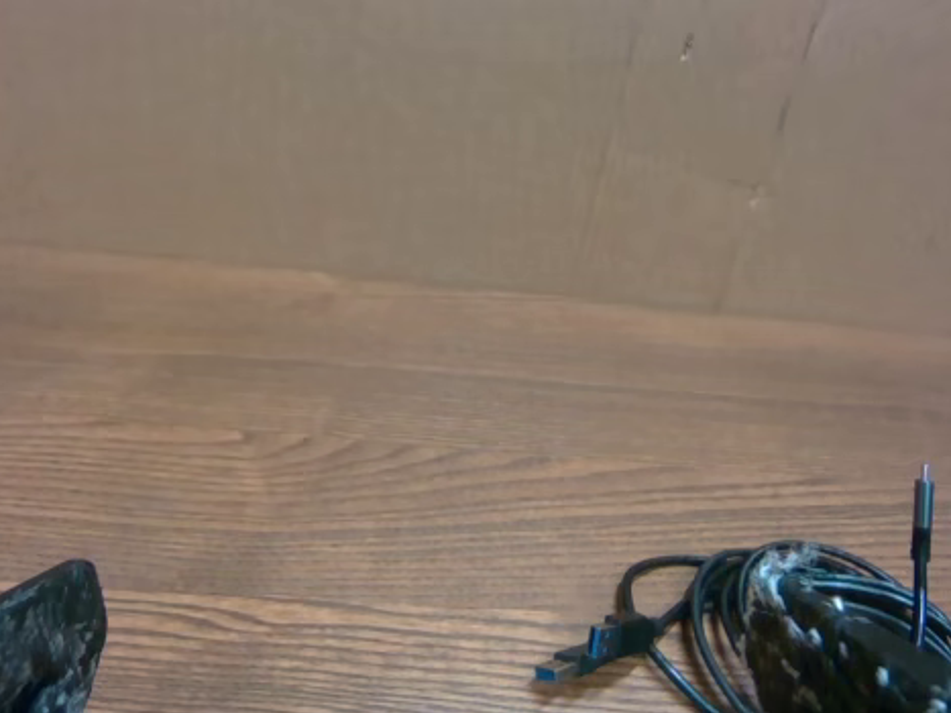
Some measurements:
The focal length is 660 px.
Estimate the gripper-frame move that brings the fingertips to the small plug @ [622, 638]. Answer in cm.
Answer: Go 7.9 cm to the right, 15.1 cm down and 12.8 cm forward.
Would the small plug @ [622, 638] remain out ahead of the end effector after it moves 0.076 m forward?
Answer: yes
